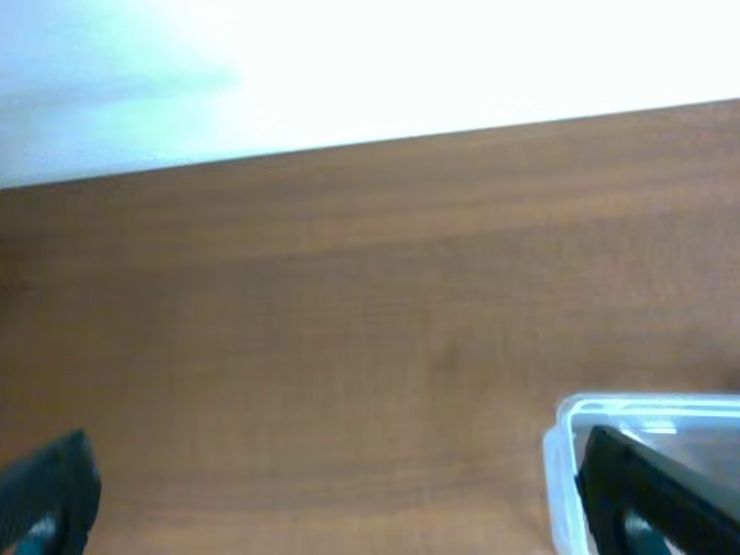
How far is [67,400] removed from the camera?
0.516 m

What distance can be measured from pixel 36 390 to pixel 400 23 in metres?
0.541

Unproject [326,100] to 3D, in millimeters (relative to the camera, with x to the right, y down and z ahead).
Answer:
(-51, -202, 571)

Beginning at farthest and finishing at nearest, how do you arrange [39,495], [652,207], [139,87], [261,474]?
[652,207], [139,87], [261,474], [39,495]

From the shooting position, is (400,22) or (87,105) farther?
(87,105)

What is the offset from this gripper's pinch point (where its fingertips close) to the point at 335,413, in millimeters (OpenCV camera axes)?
(-29, 101, 398)

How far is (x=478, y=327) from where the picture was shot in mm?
520

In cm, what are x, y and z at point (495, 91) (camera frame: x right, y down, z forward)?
(14.4, -21.4, 58.3)

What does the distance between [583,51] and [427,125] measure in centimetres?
18.4

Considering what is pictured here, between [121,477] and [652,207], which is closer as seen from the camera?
[121,477]

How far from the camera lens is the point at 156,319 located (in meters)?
0.549

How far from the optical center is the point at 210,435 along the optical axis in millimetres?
491

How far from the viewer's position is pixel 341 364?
0.514 m

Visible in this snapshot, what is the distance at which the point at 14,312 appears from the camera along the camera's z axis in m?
0.566

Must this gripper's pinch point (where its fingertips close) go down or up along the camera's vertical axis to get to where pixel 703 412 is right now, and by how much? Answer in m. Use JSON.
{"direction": "down", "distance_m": 0.072}

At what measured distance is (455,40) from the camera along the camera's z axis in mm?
516

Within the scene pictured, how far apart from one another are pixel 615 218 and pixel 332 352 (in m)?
0.344

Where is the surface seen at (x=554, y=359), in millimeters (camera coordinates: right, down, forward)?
(181, 81, 502)

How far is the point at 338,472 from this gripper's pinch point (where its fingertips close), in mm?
403

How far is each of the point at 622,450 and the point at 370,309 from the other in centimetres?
45.5

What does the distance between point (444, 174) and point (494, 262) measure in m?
0.128

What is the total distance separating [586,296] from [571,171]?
0.158 m

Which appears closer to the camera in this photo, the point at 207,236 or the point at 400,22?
the point at 400,22

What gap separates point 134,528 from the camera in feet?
1.503

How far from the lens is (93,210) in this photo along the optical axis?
2.036ft

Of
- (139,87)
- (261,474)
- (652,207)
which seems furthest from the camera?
(652,207)

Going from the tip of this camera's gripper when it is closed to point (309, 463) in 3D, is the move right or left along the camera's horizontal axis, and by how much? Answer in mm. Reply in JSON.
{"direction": "left", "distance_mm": 52}
